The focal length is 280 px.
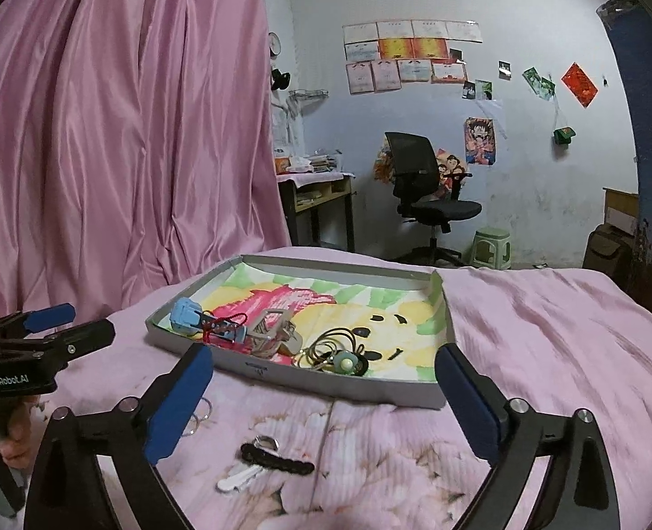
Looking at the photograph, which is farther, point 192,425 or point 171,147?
point 171,147

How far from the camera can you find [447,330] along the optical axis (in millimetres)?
292

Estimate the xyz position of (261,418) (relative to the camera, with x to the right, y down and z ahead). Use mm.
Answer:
(-55, 132, 208)

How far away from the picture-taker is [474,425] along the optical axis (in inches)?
2.63

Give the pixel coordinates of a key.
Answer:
(238, 479)

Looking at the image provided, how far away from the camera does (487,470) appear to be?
0.132 meters

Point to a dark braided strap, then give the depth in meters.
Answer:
(277, 461), 0.163 meters

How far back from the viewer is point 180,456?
153 mm

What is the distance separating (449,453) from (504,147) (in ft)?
7.285

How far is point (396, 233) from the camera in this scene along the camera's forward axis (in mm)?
2146

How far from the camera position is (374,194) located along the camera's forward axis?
2110 mm

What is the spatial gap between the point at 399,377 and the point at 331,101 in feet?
7.336

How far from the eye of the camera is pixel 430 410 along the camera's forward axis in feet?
0.695

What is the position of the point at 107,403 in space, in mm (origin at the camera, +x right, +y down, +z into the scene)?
(-200, 127, 172)

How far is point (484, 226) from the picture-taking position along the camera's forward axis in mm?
1894

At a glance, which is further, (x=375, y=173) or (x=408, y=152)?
(x=375, y=173)

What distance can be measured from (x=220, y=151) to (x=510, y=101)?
2081mm

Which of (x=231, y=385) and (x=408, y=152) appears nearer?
(x=231, y=385)

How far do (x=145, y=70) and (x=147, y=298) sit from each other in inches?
32.06
